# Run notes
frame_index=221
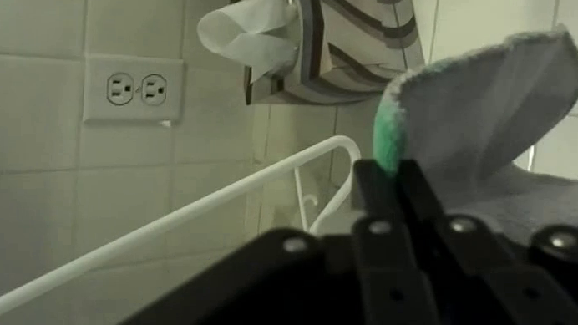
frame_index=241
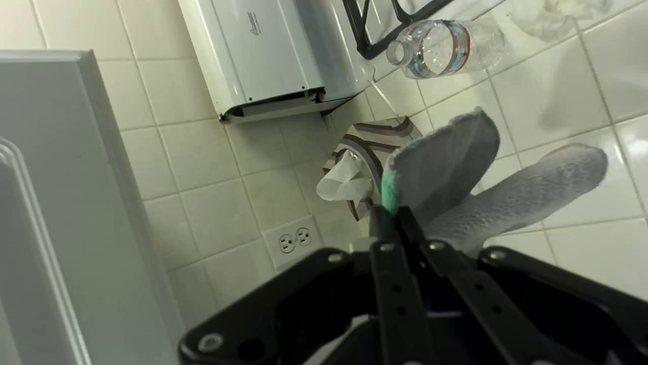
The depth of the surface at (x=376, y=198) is 22 inches.
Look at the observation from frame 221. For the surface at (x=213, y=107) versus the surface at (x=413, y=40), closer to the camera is the surface at (x=413, y=40).
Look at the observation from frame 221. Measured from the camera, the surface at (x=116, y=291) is 28 inches away.
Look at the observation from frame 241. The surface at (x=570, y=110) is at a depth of 18 inches.
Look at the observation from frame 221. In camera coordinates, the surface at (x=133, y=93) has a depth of 26 inches.
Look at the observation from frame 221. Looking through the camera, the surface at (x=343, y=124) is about 26 inches away.
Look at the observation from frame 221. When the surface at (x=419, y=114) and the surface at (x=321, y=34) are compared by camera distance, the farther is the surface at (x=321, y=34).
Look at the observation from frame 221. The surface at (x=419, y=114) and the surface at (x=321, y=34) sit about 13 inches from each other.
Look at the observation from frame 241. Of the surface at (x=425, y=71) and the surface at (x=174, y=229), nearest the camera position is the surface at (x=425, y=71).
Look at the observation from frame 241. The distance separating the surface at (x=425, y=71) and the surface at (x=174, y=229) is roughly 17 inches.
